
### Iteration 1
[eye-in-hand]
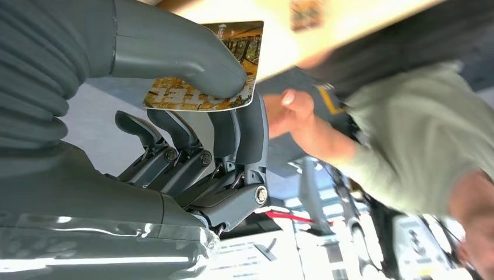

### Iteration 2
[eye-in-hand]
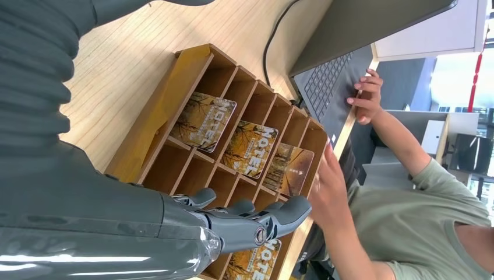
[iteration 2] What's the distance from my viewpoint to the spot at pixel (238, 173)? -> roughly 9.8 inches
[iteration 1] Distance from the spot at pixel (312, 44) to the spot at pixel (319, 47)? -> roughly 0.9 inches
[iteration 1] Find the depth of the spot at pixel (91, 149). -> roughly 68.2 inches
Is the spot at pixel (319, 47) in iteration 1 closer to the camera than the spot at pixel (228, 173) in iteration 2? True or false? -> false
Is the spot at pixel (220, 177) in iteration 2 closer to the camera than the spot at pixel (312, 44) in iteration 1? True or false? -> true
